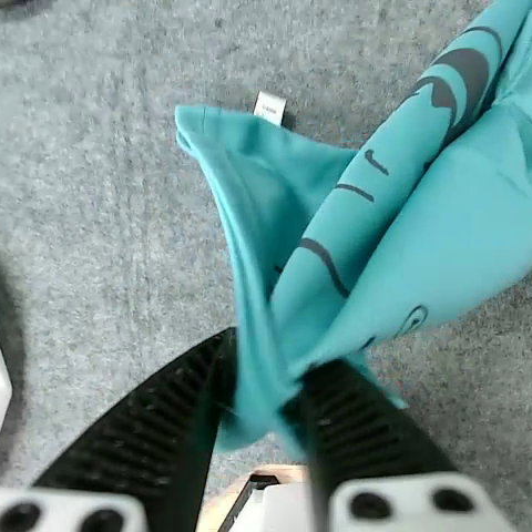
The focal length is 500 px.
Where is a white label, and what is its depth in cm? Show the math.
Position in the image: (270, 105)
Edge pixels: (256, 103), (283, 112)
Size in pixels = sqrt((283 - 256)^2 + (112 - 103)^2) = 28 px
Physical size ≈ 1.4 cm
Depth = focal length * physical size / size in pixels = 500 * 1.4 / 28 = 25.0 cm
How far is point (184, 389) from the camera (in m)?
0.107
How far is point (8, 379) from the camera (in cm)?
28.2
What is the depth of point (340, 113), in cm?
24.8
